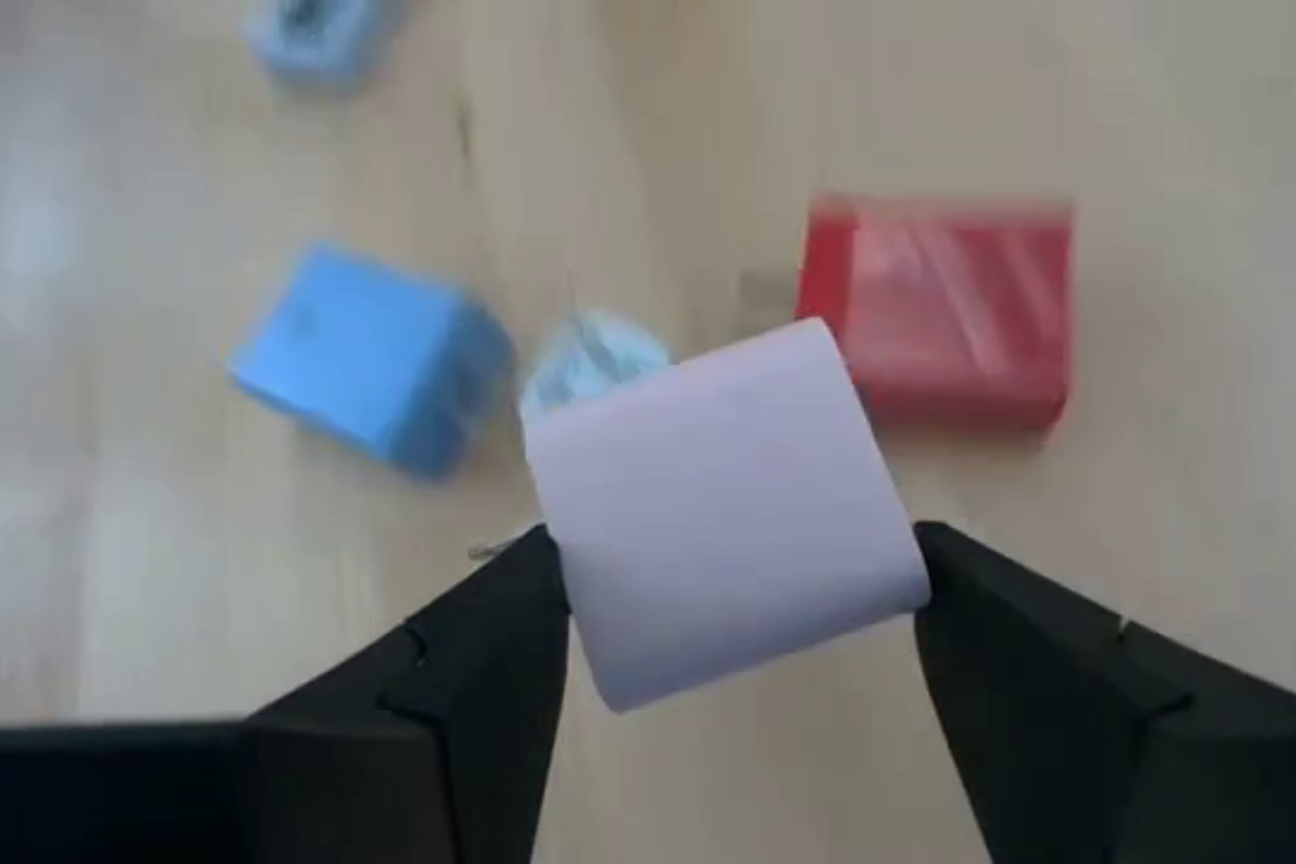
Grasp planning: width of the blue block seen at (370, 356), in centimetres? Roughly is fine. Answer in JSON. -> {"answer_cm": 6}
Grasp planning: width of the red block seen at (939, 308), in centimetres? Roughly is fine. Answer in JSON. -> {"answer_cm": 5}
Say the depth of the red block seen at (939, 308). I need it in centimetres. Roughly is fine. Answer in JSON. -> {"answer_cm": 16}
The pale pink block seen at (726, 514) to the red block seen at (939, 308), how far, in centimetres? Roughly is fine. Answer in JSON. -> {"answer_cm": 9}
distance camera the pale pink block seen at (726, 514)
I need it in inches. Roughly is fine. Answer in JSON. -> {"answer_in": 4}
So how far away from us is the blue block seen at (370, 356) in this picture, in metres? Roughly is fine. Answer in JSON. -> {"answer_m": 0.19}
